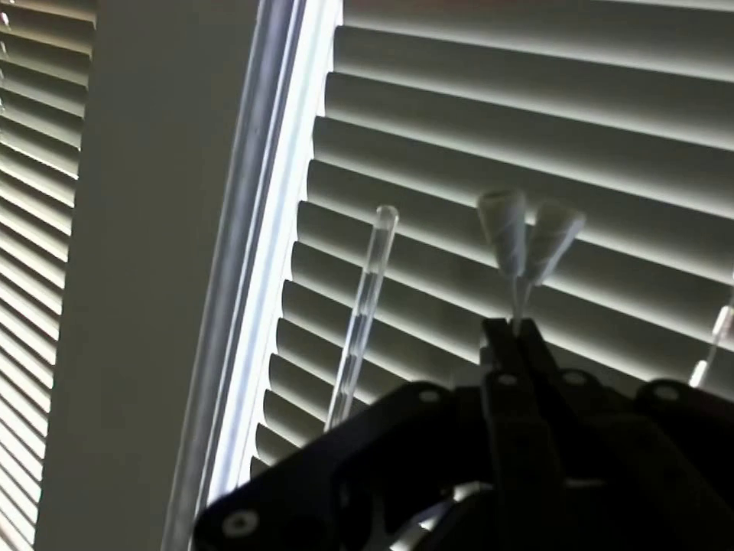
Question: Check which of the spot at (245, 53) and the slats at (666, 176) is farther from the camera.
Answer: The spot at (245, 53), it's more distant.

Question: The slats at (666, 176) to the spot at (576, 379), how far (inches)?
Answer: It comes to 3.7in.

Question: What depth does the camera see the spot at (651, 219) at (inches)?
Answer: Maybe 7.3in.

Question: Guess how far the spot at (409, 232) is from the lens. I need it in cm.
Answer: Around 24.3cm.

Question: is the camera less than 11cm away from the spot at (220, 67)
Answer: No.

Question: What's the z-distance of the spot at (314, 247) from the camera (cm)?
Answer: 27.5cm.

